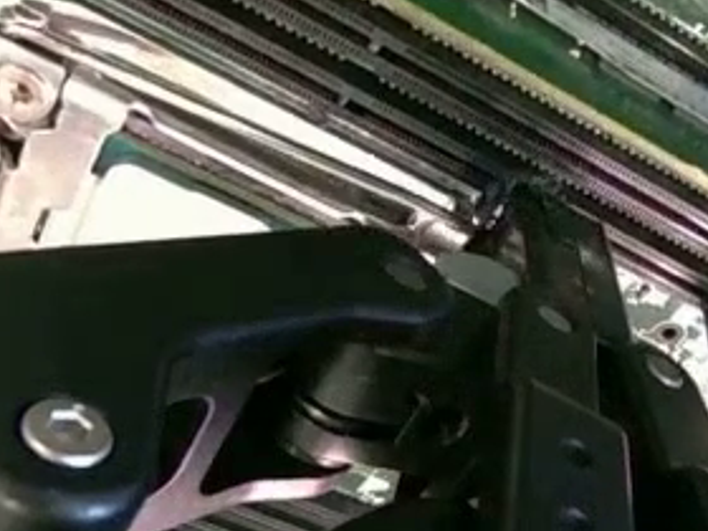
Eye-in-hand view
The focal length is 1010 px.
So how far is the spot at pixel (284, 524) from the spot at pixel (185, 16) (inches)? 5.0
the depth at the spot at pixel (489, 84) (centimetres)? 14.7
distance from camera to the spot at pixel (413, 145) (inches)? 6.1
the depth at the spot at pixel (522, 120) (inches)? 5.8
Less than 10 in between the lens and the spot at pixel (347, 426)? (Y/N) Y
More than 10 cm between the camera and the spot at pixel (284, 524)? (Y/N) Y
